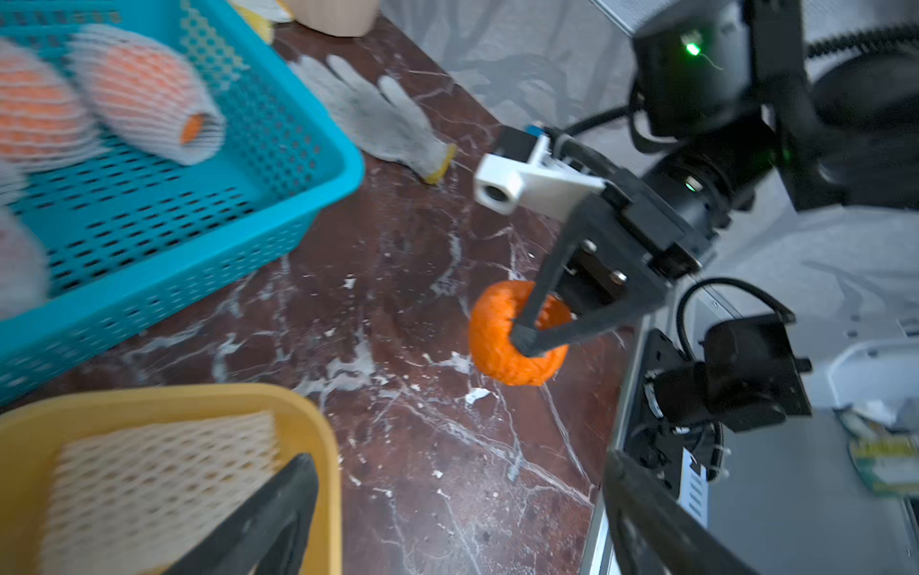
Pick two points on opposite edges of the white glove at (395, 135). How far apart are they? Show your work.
True size ≈ 21.8 cm
Edges: (327, 60), (438, 181)
Size in pixels = √((438 - 327)² + (181 - 60)²) = 164 px
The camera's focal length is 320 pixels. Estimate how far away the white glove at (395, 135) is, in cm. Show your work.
Distance = focal length × true size / size in pixels = 320 × 21.8 / 164 = 42.5 cm
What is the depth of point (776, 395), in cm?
28.2
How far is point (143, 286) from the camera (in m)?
0.149
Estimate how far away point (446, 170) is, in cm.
44.2
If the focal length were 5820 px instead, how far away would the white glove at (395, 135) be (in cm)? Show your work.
Distance = focal length × true size / size in pixels = 5820 × 21.8 / 164 = 773.6 cm
